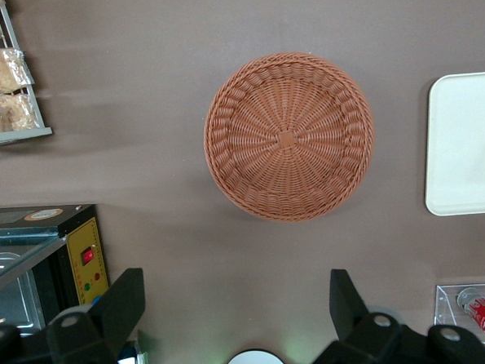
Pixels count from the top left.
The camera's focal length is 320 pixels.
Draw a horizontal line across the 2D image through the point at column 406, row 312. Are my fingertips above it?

Yes.

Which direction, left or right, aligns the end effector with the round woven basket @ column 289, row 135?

Right.

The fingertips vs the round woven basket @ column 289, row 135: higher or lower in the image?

Lower.

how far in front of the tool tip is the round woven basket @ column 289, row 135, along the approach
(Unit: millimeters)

434 millimeters.

